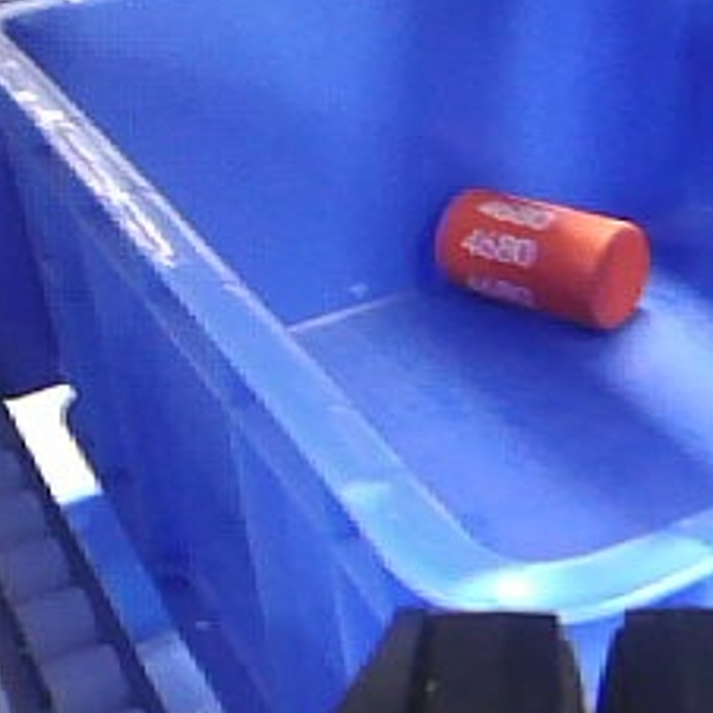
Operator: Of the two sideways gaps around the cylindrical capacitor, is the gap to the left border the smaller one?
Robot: no
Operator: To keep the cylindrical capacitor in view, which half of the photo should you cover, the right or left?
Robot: left
